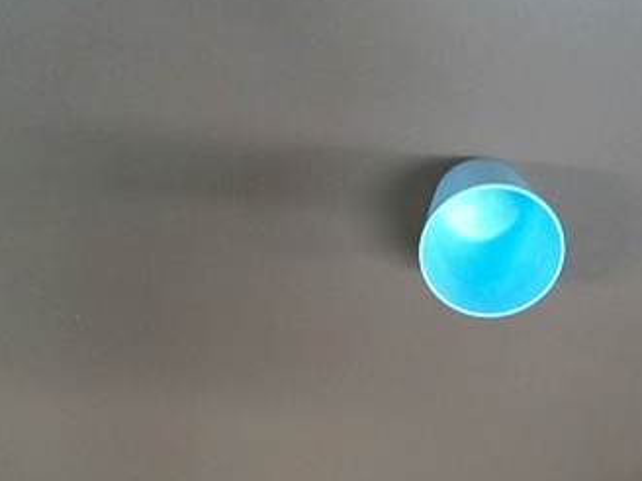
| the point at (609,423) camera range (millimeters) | 522 |
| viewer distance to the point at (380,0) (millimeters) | 431 |
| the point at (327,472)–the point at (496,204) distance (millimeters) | 243 |
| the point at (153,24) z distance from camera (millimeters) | 453 |
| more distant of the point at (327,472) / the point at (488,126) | point at (327,472) |
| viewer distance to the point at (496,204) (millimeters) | 467 |
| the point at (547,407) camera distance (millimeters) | 524 |
